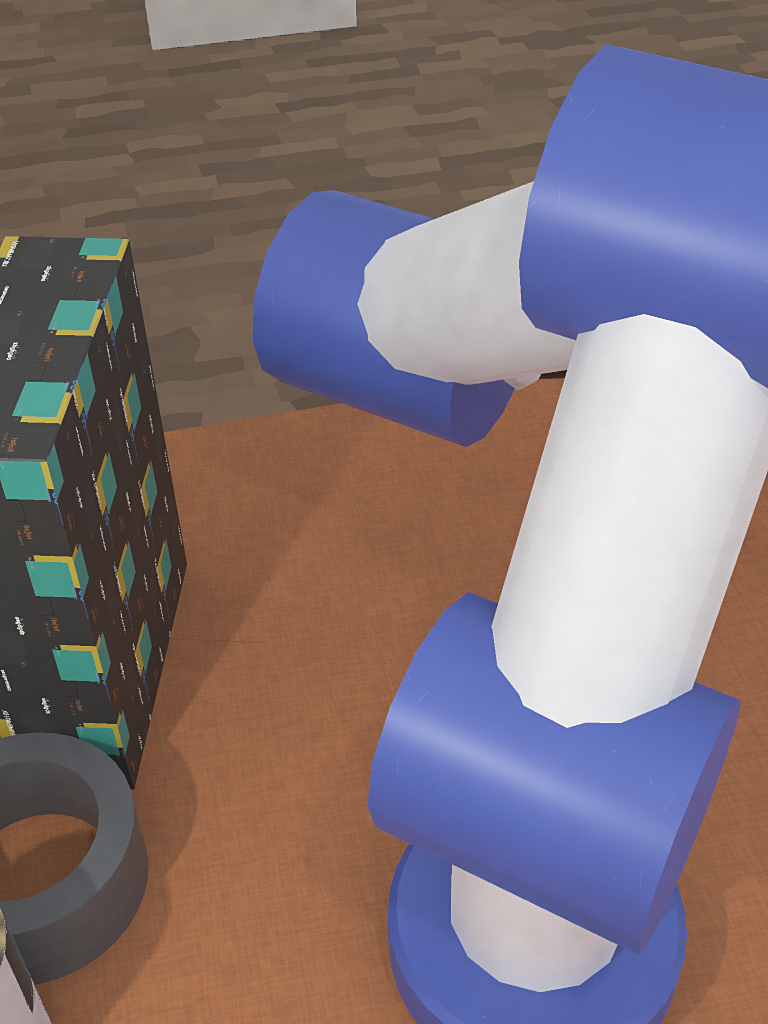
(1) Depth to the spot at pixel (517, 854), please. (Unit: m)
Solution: approximately 0.470 meters
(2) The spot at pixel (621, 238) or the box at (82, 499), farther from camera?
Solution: the box at (82, 499)
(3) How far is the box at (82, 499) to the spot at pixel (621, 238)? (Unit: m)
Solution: approximately 0.269 meters
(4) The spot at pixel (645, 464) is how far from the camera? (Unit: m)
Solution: approximately 0.438 meters
